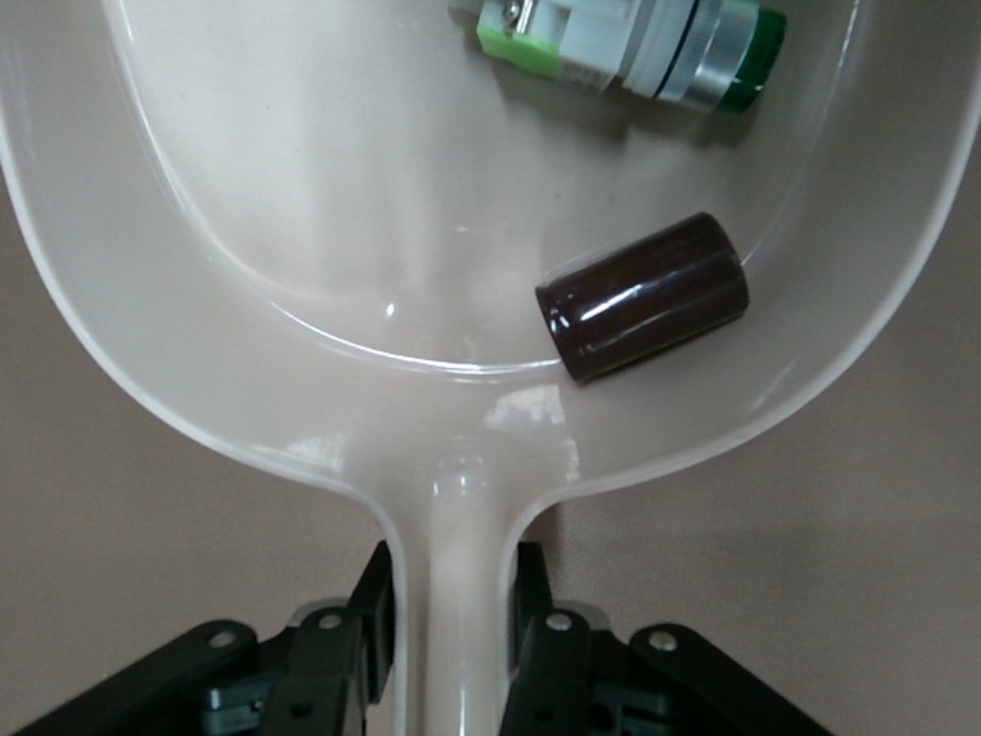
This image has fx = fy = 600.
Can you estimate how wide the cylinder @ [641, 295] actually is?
~0.034 m

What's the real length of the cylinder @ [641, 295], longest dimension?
~0.058 m

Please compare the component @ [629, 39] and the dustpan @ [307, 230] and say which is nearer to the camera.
the component

